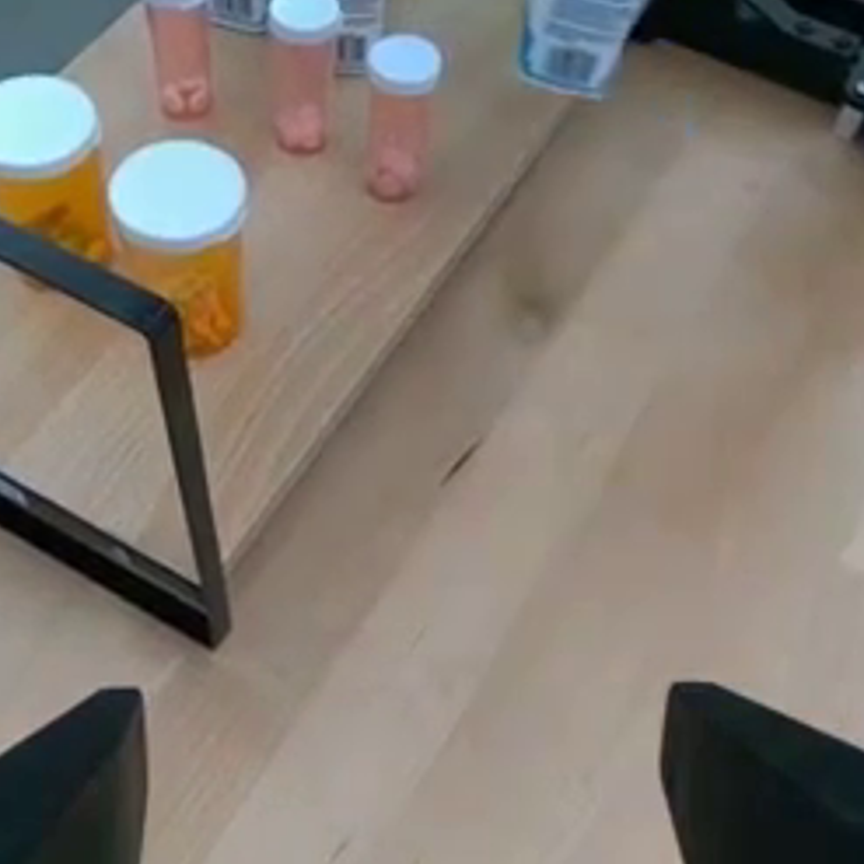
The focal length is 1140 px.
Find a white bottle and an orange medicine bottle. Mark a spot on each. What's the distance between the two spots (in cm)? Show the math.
White bottle: pixel (582, 29), depth ≈ 43.0 cm
Orange medicine bottle: pixel (404, 54), depth ≈ 41.9 cm
Difference in the image plane ≈ 7.1 cm
Depth difference = 43.0 - 41.9 = 1.1 cm
Straight-line distance = √(difference in the image plane² + depth difference²) = √(7.1² + 1.1²) = 7.2 cm
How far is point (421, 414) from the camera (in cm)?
47.0
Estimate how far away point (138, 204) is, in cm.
37.1
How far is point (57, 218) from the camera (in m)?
0.406
